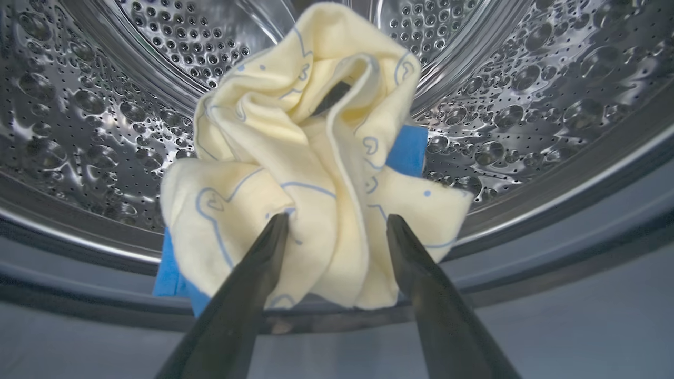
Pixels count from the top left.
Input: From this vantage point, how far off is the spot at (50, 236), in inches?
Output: 3.9
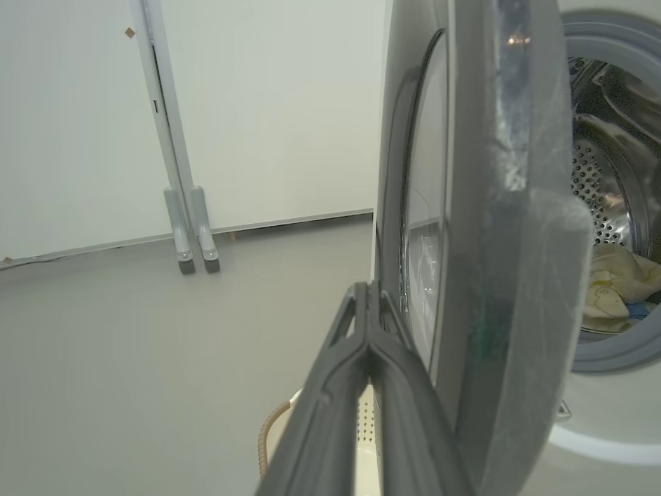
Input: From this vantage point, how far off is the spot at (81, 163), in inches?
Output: 44.4
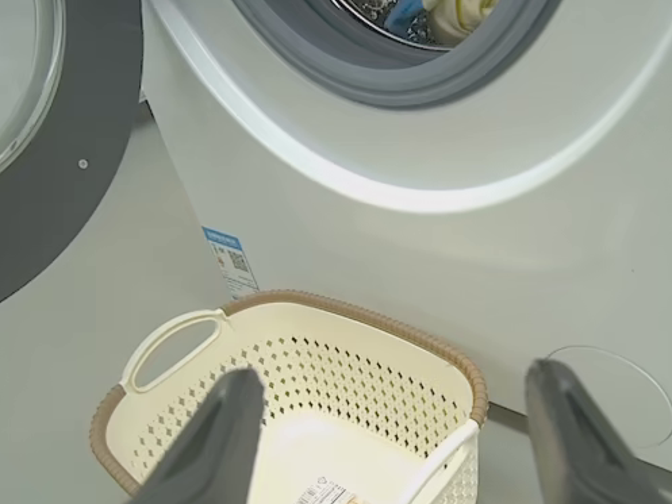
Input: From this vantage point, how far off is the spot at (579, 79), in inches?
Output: 15.5
